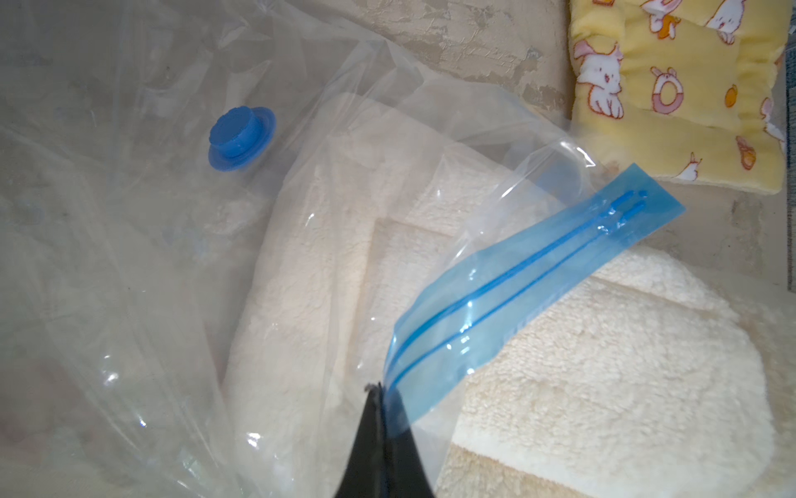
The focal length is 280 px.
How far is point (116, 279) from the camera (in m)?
0.21
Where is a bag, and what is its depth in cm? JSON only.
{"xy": [129, 258], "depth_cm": 21.0}
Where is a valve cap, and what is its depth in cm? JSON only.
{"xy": [241, 137], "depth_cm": 20.3}
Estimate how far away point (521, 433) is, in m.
0.13
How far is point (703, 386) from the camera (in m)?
0.12
